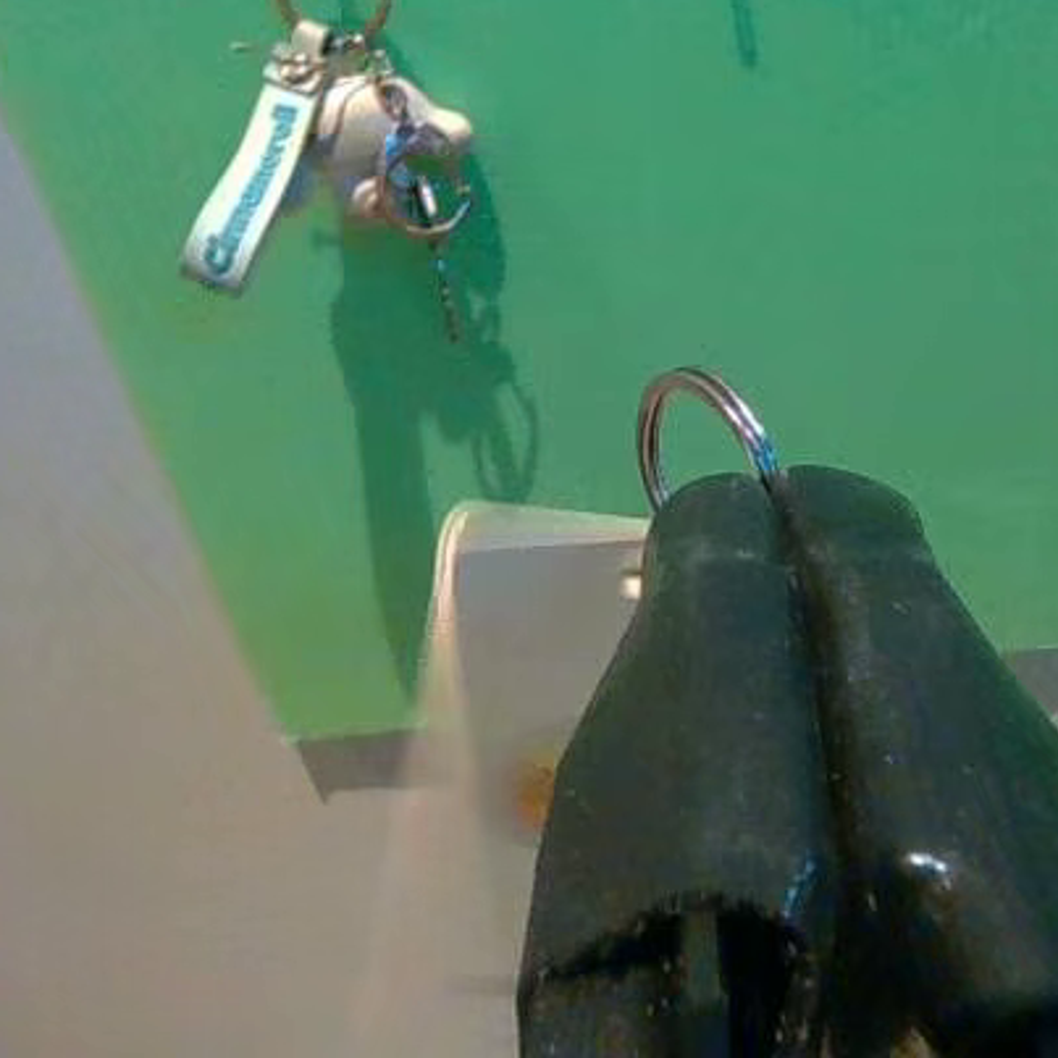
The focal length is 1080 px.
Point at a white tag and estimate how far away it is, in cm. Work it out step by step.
Pixel: (263, 164)
Opposite edges: (205, 283), (305, 66)
Size in the image = √((305 - 205)² + (283 - 66)²) = 239 px
Physical size ≈ 5.7 cm
Distance = focal length · physical size / size in the image = 1080 · 5.7 / 239 = 25.8 cm
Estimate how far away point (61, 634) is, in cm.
38.3
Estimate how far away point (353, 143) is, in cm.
25.7
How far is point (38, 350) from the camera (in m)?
0.318
